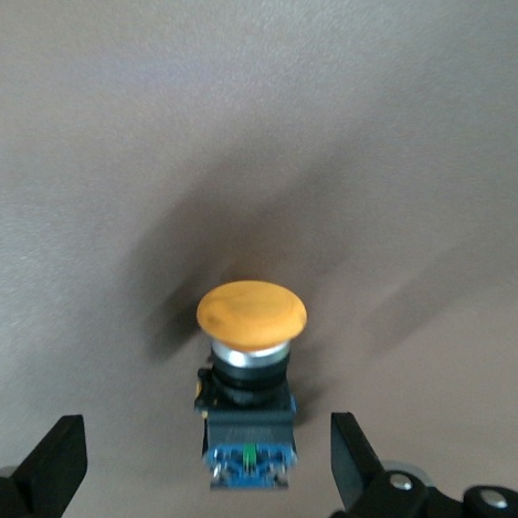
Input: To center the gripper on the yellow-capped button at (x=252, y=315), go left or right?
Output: Right, as far as I can tell.
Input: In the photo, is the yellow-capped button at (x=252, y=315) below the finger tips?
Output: No.
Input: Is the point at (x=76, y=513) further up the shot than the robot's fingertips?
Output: No.
